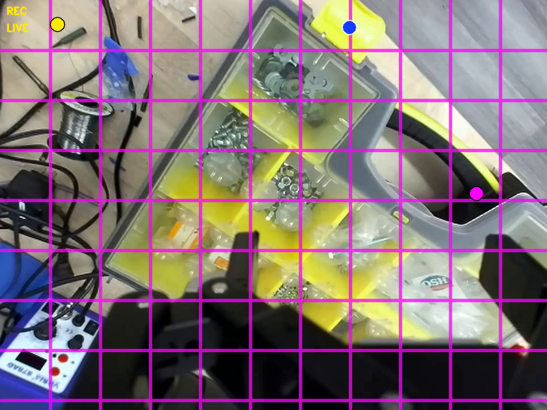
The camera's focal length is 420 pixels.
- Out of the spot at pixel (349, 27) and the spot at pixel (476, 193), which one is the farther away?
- the spot at pixel (476, 193)
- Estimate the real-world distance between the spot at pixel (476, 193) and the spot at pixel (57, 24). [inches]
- 18.0 in
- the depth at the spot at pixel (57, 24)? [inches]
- 17.2 in
